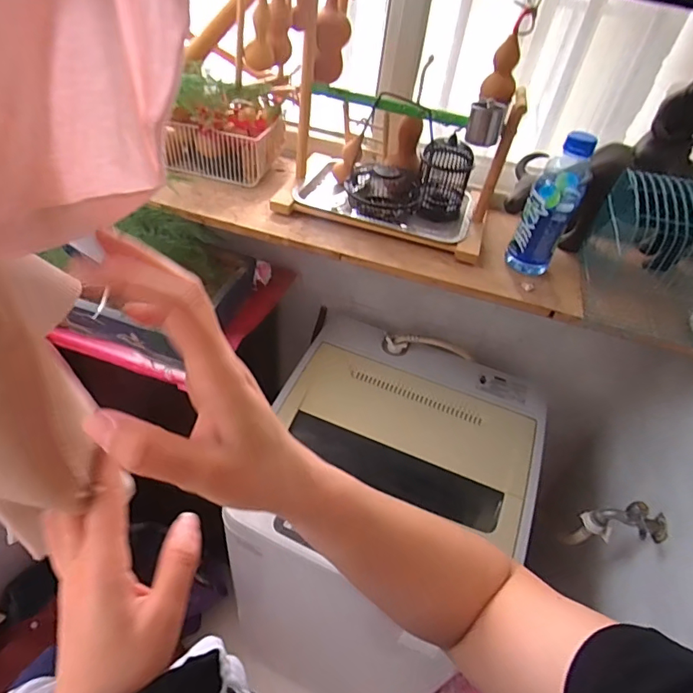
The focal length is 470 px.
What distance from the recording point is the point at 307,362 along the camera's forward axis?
931 millimetres

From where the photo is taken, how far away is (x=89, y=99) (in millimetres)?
260

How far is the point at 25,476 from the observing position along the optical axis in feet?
0.796

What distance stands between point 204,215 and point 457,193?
1.412ft

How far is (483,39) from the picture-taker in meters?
0.807

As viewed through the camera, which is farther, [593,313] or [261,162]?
[261,162]

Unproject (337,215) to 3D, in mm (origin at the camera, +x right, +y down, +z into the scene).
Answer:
(-14, -214, 765)

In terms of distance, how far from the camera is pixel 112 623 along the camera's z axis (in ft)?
0.810

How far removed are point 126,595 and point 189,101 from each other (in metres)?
0.789

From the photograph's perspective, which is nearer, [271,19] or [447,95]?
[271,19]

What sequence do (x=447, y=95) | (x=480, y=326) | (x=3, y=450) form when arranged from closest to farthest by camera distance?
(x=3, y=450) → (x=447, y=95) → (x=480, y=326)

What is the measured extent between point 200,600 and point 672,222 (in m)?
1.350

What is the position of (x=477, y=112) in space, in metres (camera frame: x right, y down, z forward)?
(0.183, -0.327, 0.653)

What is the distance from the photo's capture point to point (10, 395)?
22.3 centimetres

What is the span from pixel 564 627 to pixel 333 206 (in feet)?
2.195

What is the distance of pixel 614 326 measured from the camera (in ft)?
2.179

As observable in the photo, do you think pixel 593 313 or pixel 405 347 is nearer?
pixel 593 313

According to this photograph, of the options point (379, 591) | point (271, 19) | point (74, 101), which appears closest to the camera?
point (74, 101)

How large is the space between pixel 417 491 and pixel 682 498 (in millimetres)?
417

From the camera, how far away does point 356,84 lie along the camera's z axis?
0.929 meters

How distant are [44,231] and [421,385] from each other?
735 millimetres

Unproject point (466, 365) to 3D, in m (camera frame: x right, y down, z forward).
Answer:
(0.247, 0.040, 0.965)

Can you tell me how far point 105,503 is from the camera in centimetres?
27.1
